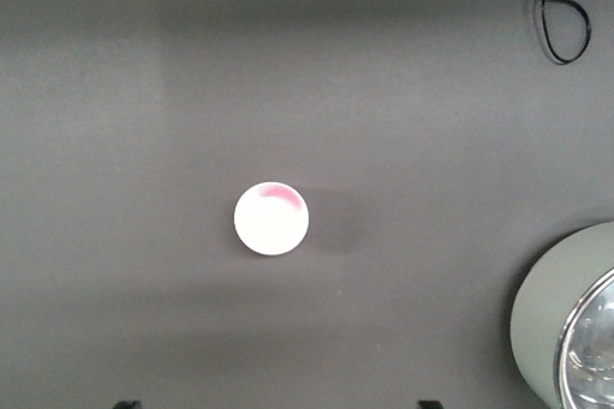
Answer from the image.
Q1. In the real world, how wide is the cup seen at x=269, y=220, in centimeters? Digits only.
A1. 9

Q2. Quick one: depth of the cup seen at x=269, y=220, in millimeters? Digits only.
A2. 556

